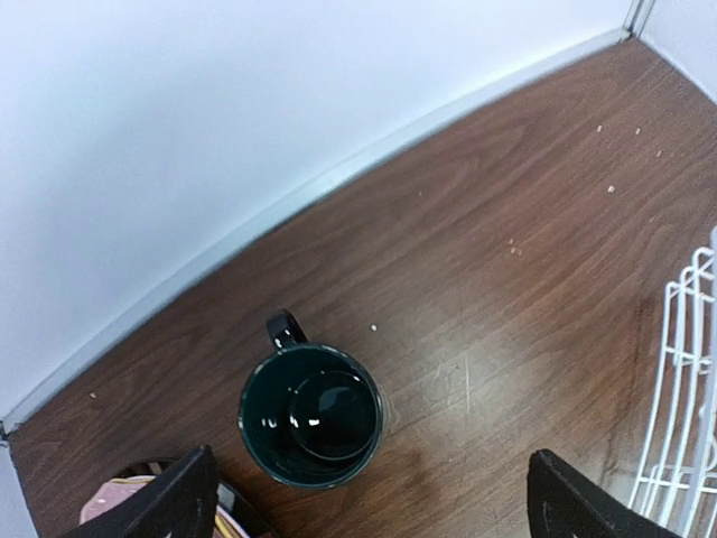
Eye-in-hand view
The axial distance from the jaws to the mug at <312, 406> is 15 centimetres.
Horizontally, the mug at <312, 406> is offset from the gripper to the left.
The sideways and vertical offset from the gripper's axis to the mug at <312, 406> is 5 centimetres left and 11 centimetres down.
